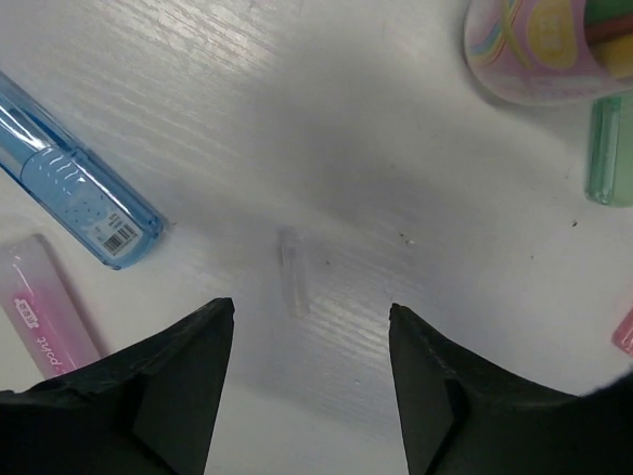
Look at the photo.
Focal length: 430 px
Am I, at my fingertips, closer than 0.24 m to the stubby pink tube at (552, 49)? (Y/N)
Y

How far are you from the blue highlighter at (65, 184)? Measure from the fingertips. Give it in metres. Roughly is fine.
0.10 m

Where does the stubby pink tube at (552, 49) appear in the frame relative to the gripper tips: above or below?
above

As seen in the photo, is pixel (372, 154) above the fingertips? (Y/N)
Y

